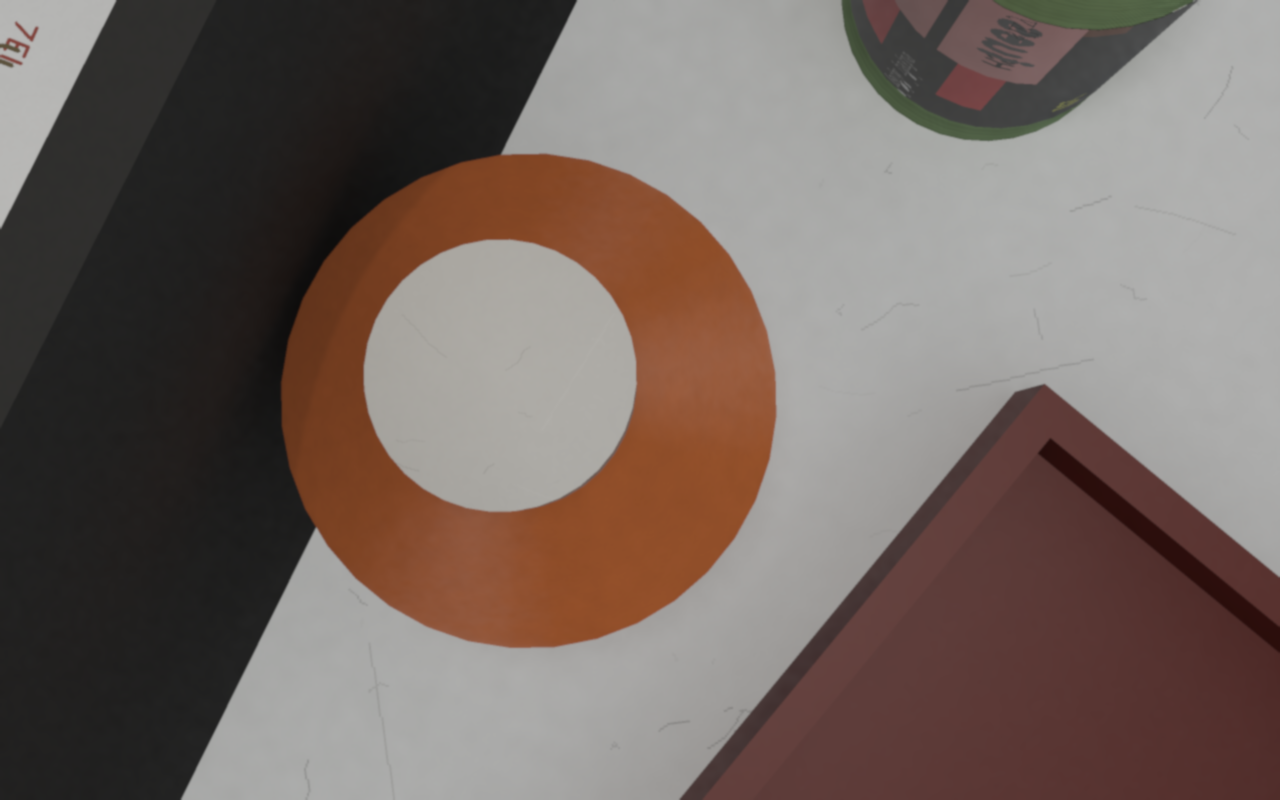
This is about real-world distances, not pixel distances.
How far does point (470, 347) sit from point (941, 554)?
6.91 inches

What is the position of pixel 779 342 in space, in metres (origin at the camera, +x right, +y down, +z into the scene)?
(0.028, -0.012, 0.406)

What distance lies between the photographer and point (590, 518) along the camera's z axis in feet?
0.813

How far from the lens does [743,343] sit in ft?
0.883

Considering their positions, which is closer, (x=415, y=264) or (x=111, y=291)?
(x=111, y=291)

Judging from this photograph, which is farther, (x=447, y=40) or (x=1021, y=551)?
(x=1021, y=551)

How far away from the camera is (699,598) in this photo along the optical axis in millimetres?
404

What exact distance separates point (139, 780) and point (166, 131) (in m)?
0.184

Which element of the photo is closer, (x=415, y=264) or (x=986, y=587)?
(x=415, y=264)

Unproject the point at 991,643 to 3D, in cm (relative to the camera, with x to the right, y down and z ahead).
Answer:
(7.1, 4.9, 40.0)

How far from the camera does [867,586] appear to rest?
38.7 cm

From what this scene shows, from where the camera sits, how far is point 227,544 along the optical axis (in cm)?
32.1

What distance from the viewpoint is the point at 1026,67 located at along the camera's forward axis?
1.111 feet

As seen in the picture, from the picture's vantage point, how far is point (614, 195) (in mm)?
269

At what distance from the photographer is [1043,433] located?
0.375 m

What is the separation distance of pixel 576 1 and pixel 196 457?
0.172 m

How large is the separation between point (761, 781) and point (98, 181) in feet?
0.721
